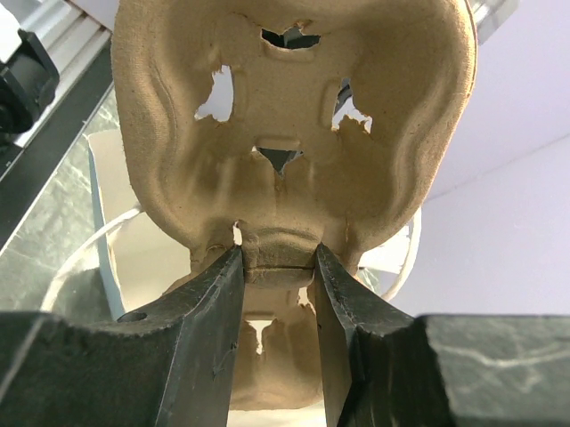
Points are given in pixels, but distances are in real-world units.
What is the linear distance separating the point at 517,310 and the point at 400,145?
647 mm

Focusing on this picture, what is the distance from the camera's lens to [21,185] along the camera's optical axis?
1.342 ft

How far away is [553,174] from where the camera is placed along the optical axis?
66.7 centimetres

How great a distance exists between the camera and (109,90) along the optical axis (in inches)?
21.51

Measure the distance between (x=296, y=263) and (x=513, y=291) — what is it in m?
0.651

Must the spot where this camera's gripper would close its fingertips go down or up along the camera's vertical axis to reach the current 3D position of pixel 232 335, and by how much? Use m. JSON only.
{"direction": "down", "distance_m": 0.023}

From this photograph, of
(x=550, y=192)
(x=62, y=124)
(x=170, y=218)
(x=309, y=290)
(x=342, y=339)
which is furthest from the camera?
(x=550, y=192)

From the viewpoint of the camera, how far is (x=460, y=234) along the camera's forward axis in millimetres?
764

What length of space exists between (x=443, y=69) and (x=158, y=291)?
17.83 inches

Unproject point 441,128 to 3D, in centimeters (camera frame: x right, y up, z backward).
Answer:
(4.9, 2.7, -11.4)

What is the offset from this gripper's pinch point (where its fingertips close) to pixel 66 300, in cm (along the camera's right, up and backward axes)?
(-24.9, -8.2, -24.2)

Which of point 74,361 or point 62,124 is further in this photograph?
point 62,124

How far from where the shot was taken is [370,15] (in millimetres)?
99

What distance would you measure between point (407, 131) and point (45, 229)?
43.8 cm

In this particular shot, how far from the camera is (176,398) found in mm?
65

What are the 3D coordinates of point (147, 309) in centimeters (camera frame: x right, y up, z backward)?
(-3.4, -2.3, -8.2)

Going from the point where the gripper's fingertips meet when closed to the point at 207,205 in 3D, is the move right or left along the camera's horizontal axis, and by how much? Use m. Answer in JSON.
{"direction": "left", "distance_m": 0.027}

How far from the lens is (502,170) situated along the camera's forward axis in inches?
29.56

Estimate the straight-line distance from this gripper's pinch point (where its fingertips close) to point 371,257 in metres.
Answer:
0.428

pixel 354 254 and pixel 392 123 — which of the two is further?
pixel 354 254

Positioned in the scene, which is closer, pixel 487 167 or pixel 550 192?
pixel 550 192

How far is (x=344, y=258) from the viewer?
145 millimetres

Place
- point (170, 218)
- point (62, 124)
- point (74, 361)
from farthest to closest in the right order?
point (62, 124)
point (170, 218)
point (74, 361)

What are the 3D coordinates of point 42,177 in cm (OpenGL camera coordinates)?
(-30.8, 4.2, -42.8)

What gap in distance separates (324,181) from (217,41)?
0.065 metres

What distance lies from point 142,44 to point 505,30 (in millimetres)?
613

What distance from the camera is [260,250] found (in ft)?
0.445
